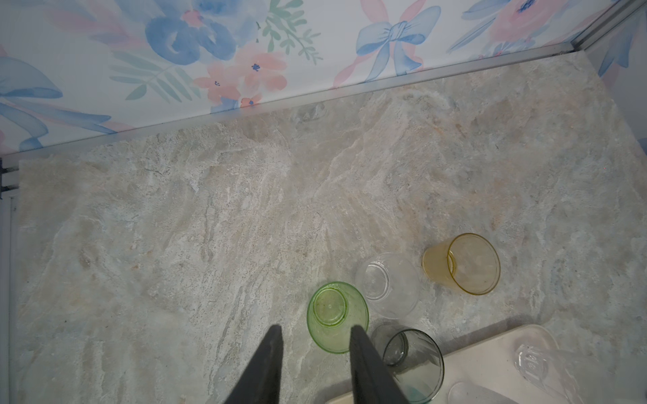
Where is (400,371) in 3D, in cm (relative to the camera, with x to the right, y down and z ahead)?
(11.4, 21.9, 31.9)

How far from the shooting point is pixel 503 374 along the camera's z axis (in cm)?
33.1

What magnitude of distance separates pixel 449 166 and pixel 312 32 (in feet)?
1.010

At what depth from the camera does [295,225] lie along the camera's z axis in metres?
0.360

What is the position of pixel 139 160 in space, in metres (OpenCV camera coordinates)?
(-0.288, -0.067, 0.363)

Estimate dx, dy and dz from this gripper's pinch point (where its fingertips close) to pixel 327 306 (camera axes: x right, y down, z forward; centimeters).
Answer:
(1.2, 8.9, 23.9)

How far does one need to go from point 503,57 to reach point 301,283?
609 mm

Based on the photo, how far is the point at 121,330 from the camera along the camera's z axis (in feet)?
1.008

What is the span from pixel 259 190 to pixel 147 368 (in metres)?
0.269

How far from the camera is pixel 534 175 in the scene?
1.369 feet

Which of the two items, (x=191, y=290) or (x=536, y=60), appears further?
(x=536, y=60)

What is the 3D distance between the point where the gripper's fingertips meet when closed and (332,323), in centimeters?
26.0

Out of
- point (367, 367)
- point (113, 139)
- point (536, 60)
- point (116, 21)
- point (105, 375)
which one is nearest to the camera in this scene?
point (367, 367)

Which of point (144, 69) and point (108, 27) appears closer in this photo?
point (108, 27)

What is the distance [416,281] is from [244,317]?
26.2 cm

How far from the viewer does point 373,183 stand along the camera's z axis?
387mm

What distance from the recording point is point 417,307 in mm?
346

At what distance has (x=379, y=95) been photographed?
43.2 cm

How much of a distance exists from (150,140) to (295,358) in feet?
1.280

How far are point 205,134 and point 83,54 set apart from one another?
0.156 metres

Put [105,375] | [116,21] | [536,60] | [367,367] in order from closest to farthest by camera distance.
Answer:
1. [367,367]
2. [116,21]
3. [105,375]
4. [536,60]

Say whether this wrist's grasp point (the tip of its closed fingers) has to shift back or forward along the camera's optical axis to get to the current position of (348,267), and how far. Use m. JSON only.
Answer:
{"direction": "forward", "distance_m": 0.257}

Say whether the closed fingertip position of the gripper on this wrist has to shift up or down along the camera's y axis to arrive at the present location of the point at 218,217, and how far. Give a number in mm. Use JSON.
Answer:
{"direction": "up", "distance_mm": 33}

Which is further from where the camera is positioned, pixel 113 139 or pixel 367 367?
pixel 113 139

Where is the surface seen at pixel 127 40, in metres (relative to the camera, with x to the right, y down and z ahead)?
(-0.231, -0.187, 0.274)

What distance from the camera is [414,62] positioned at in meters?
0.448

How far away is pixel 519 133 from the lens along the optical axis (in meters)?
0.437
